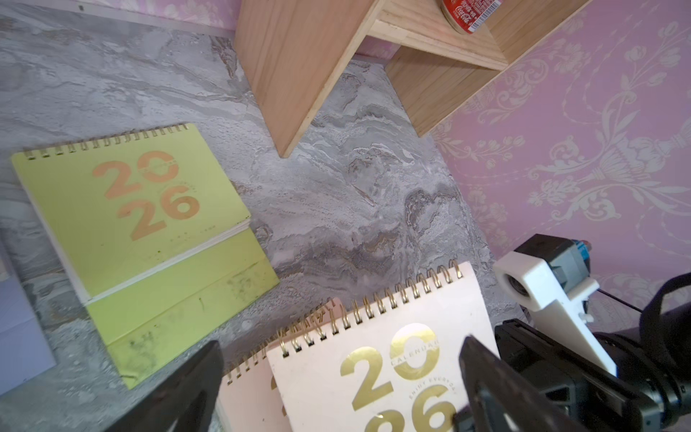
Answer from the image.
Q: In terms of distance to the camera, which is greater: pixel x=520, y=41 or pixel x=325, y=251?
A: Pixel x=520, y=41
Q: In terms of distance to the camera, which is greater: pixel x=158, y=82 or pixel x=428, y=363?
A: Pixel x=158, y=82
Q: In terms of distance to the camera, which is greater: pixel x=253, y=274 or pixel x=86, y=274?
A: Pixel x=253, y=274
Q: Pixel x=121, y=280 — depth? Roughly is fine.
A: 216 mm
Q: What is the direct line distance between pixel x=121, y=280 and pixel x=520, y=41? Roughly is fine.
A: 645 mm
